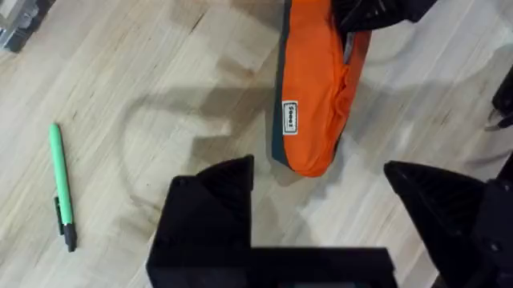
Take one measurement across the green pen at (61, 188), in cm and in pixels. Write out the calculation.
Actual span: about 14.3 cm
Opposite edges: (52, 124), (70, 251)
Span in the image = sqrt((70 - 52)^2 + (251 - 124)^2) = 128 px
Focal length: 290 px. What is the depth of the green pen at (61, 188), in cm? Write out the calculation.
Distance = focal length * actual span / span in the image = 290 * 14.3 / 128 = 32.4 cm
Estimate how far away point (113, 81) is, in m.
0.335
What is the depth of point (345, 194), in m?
0.380
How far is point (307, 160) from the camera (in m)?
0.307
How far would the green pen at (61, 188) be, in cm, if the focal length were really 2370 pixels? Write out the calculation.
Distance = focal length * actual span / span in the image = 2370 * 14.3 / 128 = 264.8 cm
